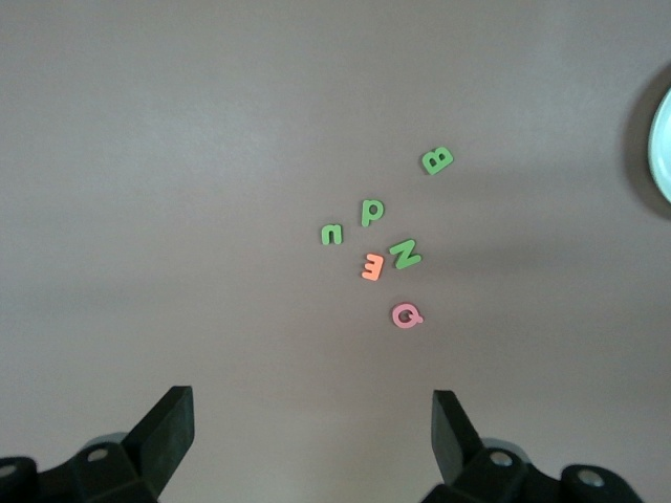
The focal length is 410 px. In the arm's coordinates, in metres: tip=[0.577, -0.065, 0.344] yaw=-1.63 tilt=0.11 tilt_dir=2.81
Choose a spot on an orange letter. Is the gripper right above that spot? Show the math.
Orange letter: pixel (373, 267)
Spot straight below the gripper: (338, 251)
Gap right in the image ≈ 0.043 m
Gap up in the image ≈ -0.020 m
Image right, in the arm's axes = (cos(yaw), sin(yaw)) = (cos(-1.63), sin(-1.63)) = (-0.059, -0.998)
Image up, in the arm's axes = (-sin(yaw), cos(yaw)) = (0.998, -0.059)
Move = gap right × image right + gap up × image up = 0.043 × (-0.059, -0.998) + (-0.020) × (0.998, -0.059) = (-0.022, -0.042) m
New position = tip + move = (0.577, -0.065) + (-0.022, -0.042) = (0.555, -0.107) m
Length of the move = √((-0.022)² + (-0.042)²) = 0.047 m
Lined up (within 0.02 m)? 0.047 ≥ 0.02, so no
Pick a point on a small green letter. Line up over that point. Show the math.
Small green letter: pixel (369, 215)
Spot straight below the gripper: (338, 251)
Gap right in the image ≈ 0.038 m
Gap up in the image ≈ 0.045 m
Image right, in the arm's axes = (cos(yaw), sin(yaw)) = (cos(-1.63), sin(-1.63)) = (-0.059, -0.998)
Image up, in the arm's axes = (-sin(yaw), cos(yaw)) = (0.998, -0.059)
Move = gap right × image right + gap up × image up = 0.038 × (-0.059, -0.998) + 0.045 × (0.998, -0.059) = (0.043, -0.041) m
New position = tip + move = (0.577, -0.065) + (0.043, -0.041) = (0.620, -0.106) m
Length of the move = √(0.043² + (-0.041)²) = 0.059 m
Already lined up (within 0.02 m)? 0.059 ≥ 0.02, so no
